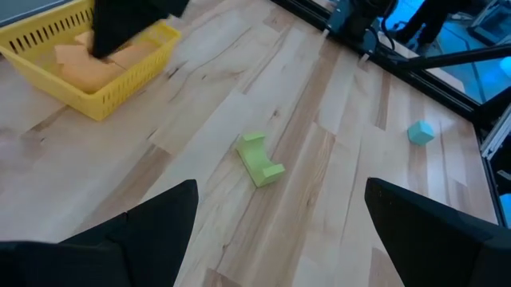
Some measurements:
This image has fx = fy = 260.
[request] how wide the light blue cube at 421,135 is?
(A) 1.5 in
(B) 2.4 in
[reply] A
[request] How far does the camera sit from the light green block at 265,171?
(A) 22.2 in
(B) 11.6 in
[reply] B
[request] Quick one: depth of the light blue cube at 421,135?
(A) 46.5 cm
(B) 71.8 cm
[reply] A
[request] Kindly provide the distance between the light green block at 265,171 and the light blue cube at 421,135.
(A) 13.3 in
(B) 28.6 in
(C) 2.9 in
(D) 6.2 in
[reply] A
